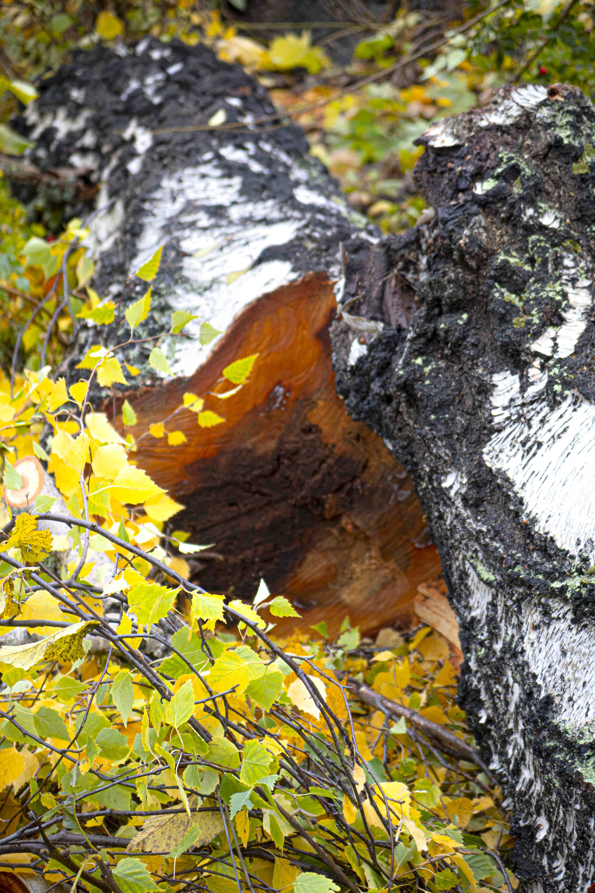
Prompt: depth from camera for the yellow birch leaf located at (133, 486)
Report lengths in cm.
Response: 71.4cm or so.

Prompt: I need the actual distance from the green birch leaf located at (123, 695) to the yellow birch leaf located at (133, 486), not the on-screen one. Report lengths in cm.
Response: They're about 17.8cm apart.

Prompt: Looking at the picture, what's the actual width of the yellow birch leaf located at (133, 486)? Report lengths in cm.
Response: About 4.5cm across.

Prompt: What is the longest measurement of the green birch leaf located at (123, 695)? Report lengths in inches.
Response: It's 1.8in long.

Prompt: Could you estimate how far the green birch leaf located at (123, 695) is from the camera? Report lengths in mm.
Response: 654mm from the camera.

